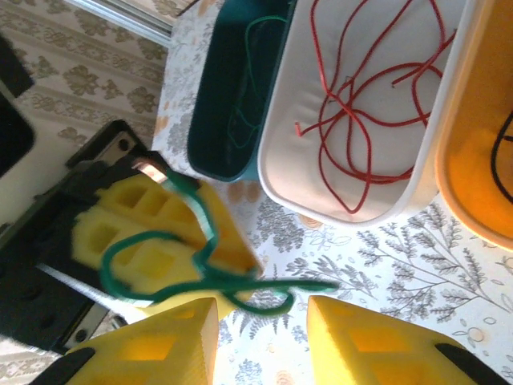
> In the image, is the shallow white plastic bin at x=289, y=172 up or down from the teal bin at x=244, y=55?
down
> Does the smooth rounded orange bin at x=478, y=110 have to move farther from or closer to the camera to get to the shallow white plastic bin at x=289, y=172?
farther
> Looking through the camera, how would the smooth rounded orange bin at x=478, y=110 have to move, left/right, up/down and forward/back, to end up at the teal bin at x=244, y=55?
left 6.2 inches / up 5.8 inches / forward 10.2 inches
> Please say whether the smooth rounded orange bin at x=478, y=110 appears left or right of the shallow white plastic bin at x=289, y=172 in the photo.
right
